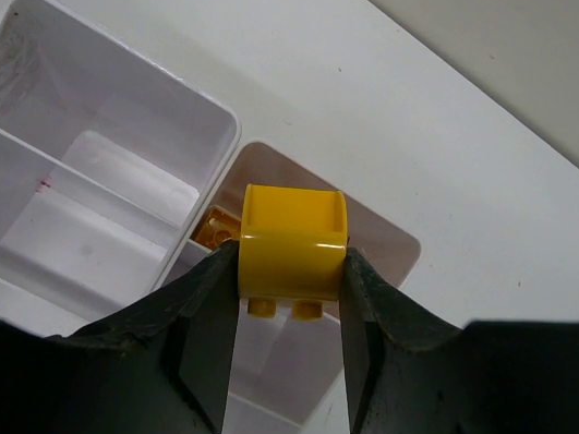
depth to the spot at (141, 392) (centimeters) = 6.1
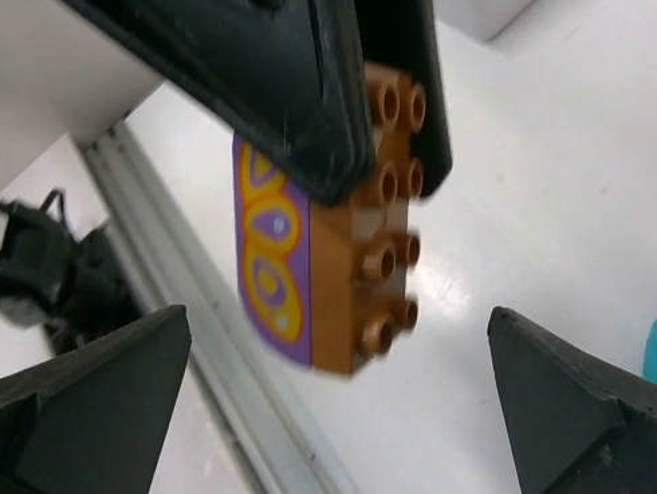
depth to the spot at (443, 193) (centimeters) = 43.7
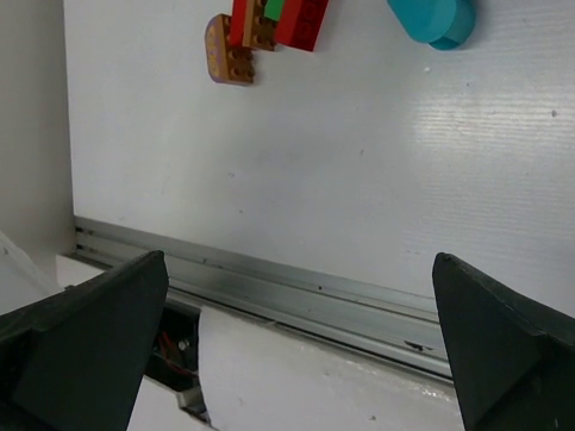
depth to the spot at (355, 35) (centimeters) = 37.2
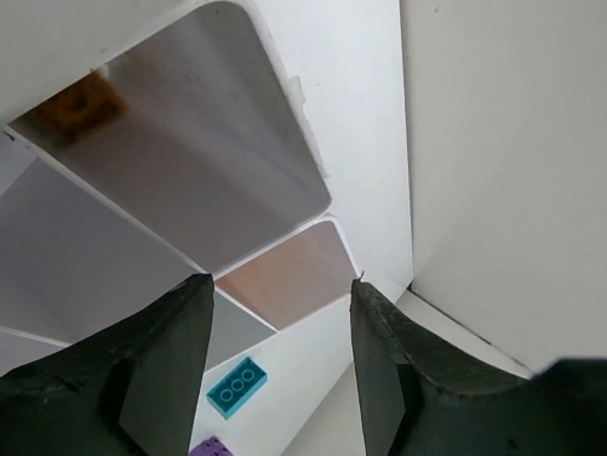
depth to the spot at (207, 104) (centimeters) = 16.3
